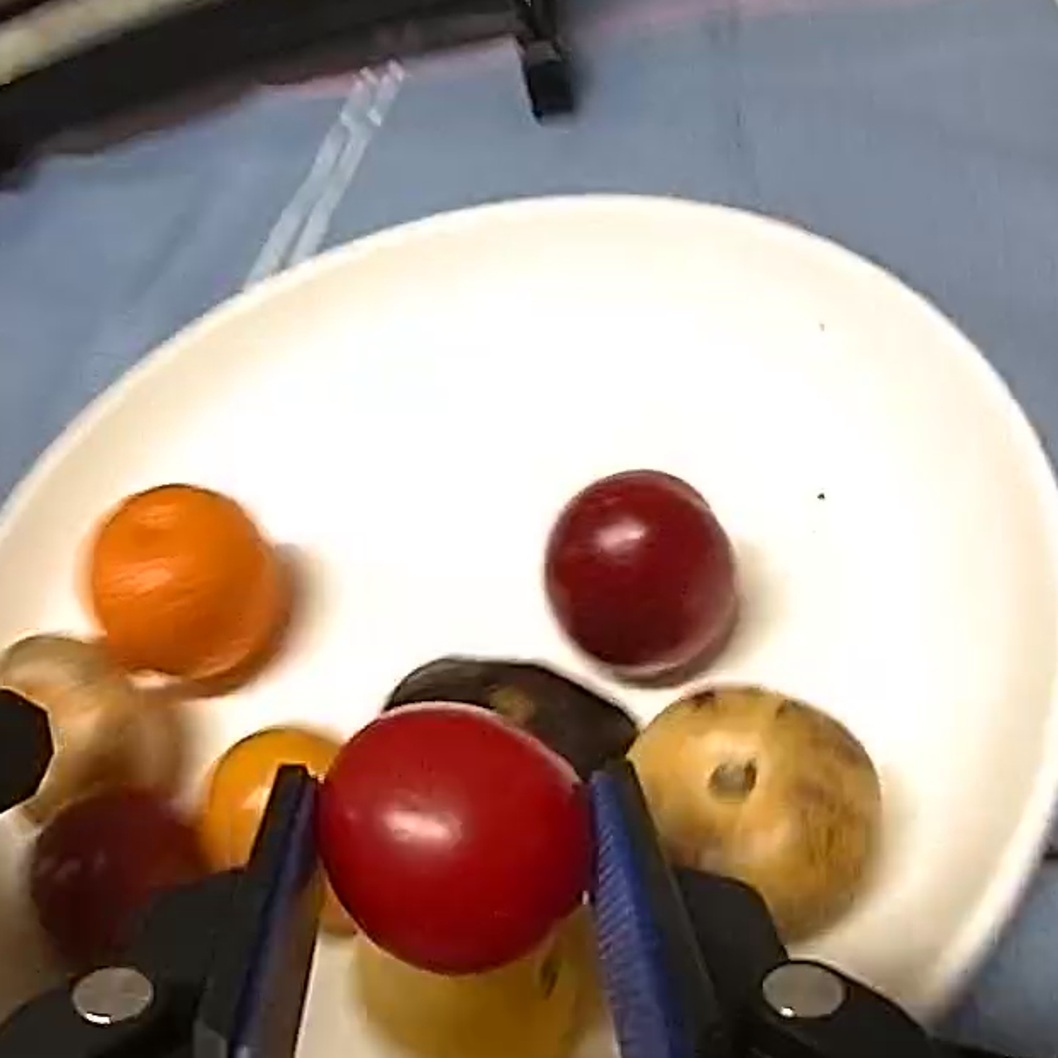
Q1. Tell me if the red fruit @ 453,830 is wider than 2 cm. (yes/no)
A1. Yes.

